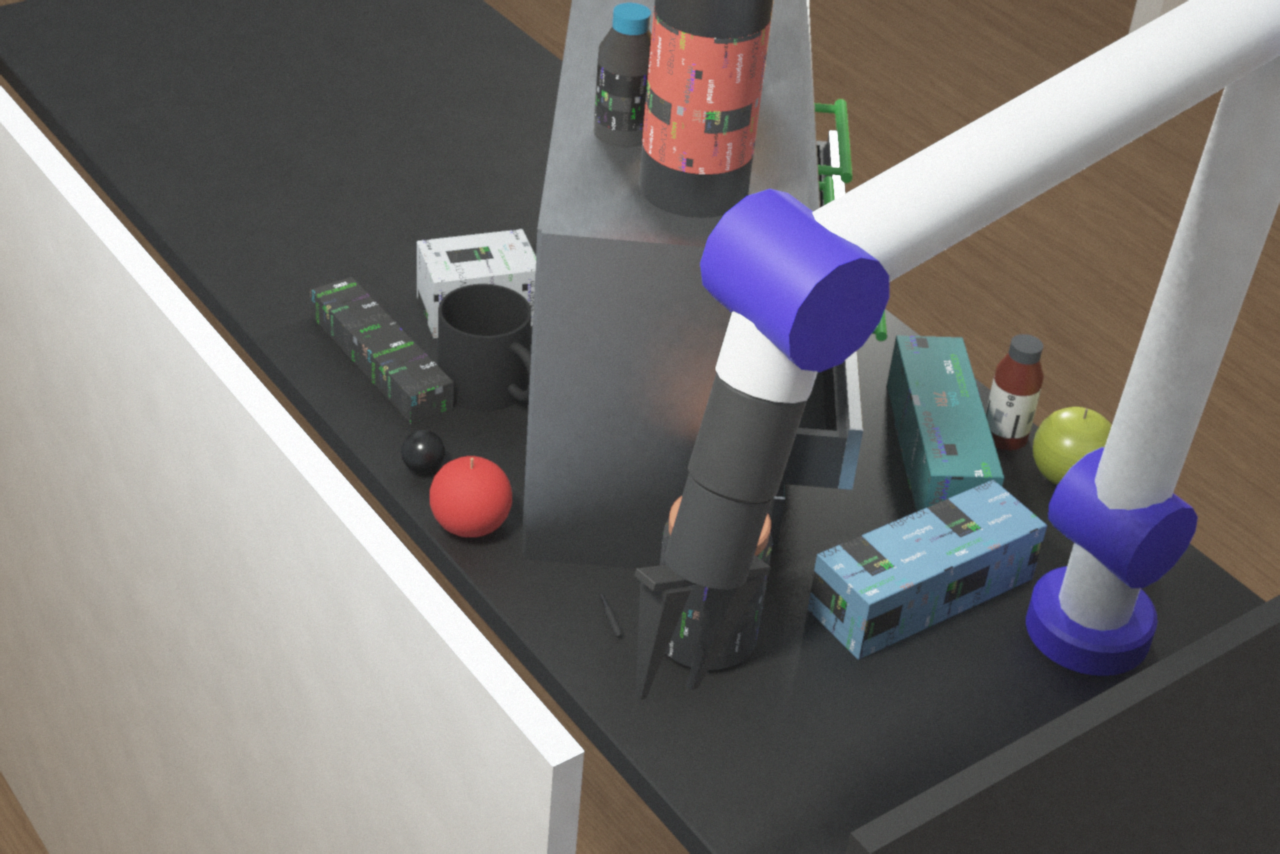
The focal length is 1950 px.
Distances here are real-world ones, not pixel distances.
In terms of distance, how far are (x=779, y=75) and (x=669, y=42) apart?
11.41 inches

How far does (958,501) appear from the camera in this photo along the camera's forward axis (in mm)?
1705

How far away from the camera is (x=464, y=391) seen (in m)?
1.846

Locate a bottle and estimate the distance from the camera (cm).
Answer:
[1015,393], 183.0 cm

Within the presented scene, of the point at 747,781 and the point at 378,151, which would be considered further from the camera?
the point at 378,151

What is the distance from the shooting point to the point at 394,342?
6.157 ft

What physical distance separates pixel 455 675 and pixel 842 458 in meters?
0.613

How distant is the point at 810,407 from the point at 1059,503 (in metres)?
0.254

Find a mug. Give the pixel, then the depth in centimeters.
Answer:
(485, 359), 181.9 centimeters

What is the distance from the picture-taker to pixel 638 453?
1622 mm

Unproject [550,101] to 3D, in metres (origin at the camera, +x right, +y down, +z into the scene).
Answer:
(-0.107, -0.389, 2.329)

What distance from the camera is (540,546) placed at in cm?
169.1

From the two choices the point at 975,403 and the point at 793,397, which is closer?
the point at 793,397

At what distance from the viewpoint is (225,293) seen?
197.6 centimetres

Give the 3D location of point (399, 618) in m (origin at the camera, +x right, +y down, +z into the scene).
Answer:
(-0.142, 0.113, 1.148)

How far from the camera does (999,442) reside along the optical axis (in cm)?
186.8

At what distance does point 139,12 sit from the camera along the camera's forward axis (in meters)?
2.426

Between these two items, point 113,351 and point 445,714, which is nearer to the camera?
point 445,714

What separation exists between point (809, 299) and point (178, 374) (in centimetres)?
45.7
